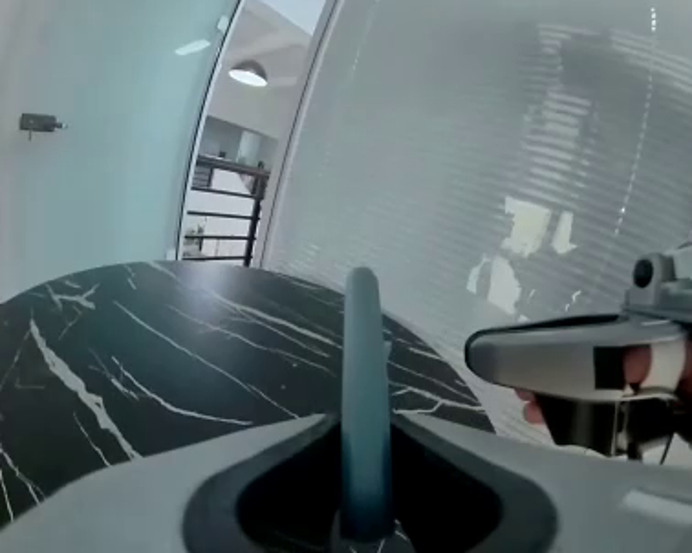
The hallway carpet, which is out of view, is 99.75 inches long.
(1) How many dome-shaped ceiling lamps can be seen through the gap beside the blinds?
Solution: One lamp
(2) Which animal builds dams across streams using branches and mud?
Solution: The beaver
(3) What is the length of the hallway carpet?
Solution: The hallway carpet is 99.75 inches long.
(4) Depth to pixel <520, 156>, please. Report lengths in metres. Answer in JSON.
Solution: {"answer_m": 0.483}
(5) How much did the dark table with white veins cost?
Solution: The photo doesn't show what the table cost, so I can't tell.
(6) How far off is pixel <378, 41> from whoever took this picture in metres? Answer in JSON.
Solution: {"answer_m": 0.663}
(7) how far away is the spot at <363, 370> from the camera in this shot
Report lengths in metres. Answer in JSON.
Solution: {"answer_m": 0.104}
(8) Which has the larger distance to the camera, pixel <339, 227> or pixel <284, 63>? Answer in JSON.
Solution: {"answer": "pixel <284, 63>"}
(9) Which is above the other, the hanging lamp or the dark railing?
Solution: The hanging lamp is above the dark railing.
